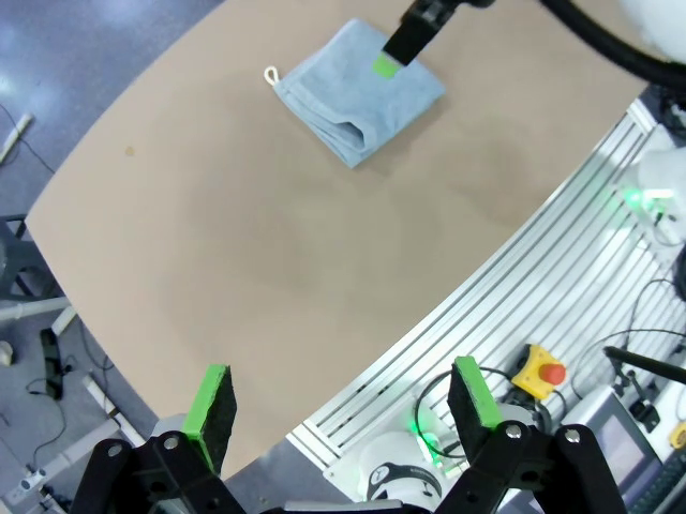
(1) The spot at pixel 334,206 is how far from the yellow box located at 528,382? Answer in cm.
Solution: 45.3
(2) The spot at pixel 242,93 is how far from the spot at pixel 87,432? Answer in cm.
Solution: 177.4
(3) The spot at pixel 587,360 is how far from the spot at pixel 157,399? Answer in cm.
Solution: 81.3
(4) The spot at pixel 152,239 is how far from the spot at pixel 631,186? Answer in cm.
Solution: 91.4
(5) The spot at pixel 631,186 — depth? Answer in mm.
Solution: 648
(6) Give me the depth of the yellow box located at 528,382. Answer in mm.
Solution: 611
